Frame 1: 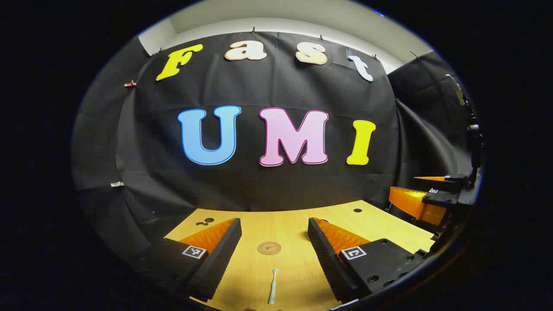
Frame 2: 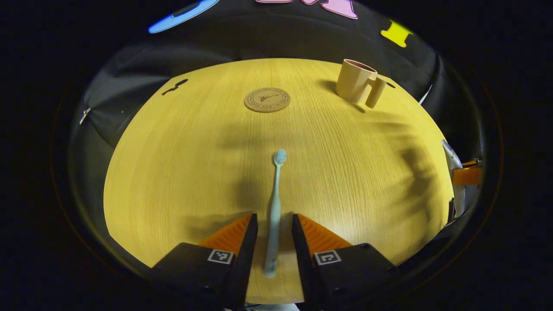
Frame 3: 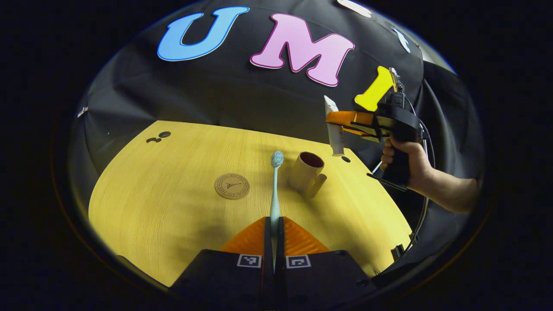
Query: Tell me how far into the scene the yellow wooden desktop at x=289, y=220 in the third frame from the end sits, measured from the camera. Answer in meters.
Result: The depth is 0.629 metres.
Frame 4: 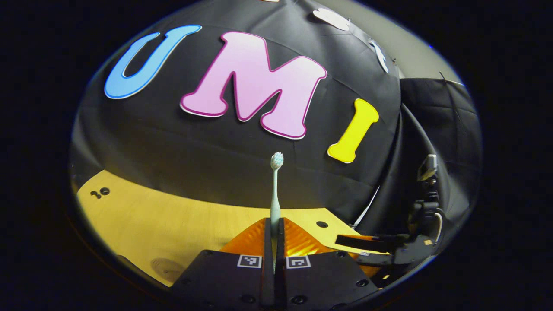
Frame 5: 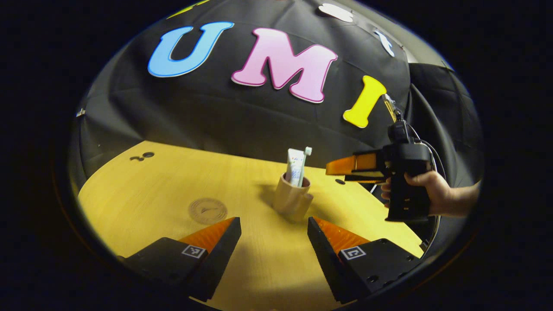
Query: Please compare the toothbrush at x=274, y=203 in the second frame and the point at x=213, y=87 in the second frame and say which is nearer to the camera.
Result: Going with the toothbrush at x=274, y=203 in the second frame.
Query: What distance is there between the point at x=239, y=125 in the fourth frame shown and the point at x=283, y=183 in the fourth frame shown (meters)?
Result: roughly 0.269 metres
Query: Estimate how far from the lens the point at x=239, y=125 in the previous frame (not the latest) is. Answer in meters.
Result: I'd estimate 0.357 metres.
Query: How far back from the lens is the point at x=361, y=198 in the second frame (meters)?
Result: The depth is 0.146 metres.
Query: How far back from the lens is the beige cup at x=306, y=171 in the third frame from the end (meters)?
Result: About 0.333 metres from the camera.
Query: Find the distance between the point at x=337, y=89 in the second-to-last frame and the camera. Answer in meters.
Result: Approximately 0.406 metres.
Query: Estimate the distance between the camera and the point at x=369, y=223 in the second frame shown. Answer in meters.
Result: Maybe 0.127 metres.
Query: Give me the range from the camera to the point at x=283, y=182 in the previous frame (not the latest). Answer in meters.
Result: 0.482 metres from the camera.
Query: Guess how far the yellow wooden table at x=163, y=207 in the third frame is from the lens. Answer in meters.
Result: About 0.207 metres from the camera.
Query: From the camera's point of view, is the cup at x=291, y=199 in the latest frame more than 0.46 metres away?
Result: No.
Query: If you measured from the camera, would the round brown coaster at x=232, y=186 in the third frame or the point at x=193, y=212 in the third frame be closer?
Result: I'd say the point at x=193, y=212 in the third frame.
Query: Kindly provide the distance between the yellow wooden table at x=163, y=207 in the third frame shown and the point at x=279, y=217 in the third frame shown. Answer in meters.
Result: Looks like 0.257 metres.
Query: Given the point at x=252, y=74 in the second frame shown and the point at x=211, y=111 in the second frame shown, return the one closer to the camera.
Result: That would be the point at x=211, y=111 in the second frame shown.
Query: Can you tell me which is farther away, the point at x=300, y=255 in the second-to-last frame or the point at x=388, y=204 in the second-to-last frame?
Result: The point at x=388, y=204 in the second-to-last frame, by depth.
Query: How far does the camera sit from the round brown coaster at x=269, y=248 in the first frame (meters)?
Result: The camera is 0.407 metres from the round brown coaster at x=269, y=248 in the first frame.
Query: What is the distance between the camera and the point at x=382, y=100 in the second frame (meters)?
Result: It's roughly 0.279 metres from the lens.
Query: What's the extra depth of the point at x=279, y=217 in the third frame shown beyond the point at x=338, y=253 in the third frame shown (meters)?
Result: The point at x=279, y=217 in the third frame shown is farther by 0.072 metres.
